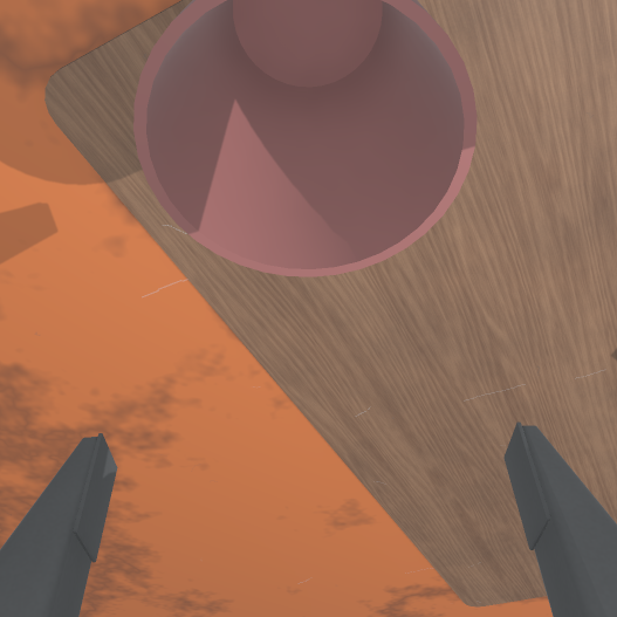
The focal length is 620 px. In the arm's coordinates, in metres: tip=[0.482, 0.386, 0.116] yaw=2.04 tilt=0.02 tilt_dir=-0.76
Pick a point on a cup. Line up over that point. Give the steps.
Cup: at (304, 123)
Going straight down, the gripper lands at: (311, 236)
Offset right in the picture ≈ -0.002 m
Offset up in the picture ≈ 0.008 m
Picture right, in the arm's axes = (cos(yaw), sin(yaw)) = (cos(2.04), sin(2.04)) = (-0.452, 0.892)
Picture up, in the arm's axes = (-sin(yaw), cos(yaw)) = (-0.892, -0.452)
Move = offset right × picture right + offset up × picture up = -0.002 × (-0.452, 0.892) + 0.008 × (-0.892, -0.452) = (-0.006, -0.005) m
Goal = tip + move = (0.482, 0.386) + (-0.006, -0.005) = (0.476, 0.381) m
Length of the move = √((-0.006)² + (-0.005)²) = 0.008 m
Already lined up (within 0.02 m)? 0.008 < 0.02, so yes
